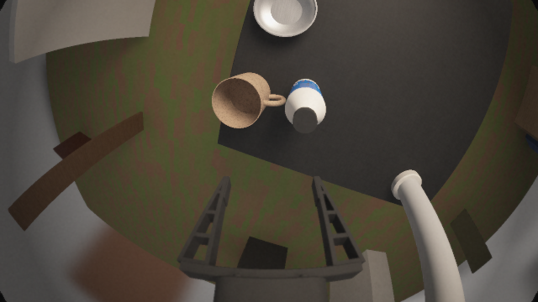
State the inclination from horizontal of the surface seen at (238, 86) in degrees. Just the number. 0
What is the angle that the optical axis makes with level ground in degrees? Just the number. 59
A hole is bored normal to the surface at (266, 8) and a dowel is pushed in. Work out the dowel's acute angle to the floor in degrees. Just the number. 66
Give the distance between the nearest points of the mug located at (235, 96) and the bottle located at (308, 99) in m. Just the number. 0.006
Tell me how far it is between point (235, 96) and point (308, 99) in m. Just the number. 0.197
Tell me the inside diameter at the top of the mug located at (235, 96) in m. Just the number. 0.088
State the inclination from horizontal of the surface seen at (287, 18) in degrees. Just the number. 0
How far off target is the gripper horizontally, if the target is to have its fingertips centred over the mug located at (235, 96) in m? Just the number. 0.093
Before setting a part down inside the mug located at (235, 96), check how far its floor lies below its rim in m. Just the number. 0.078
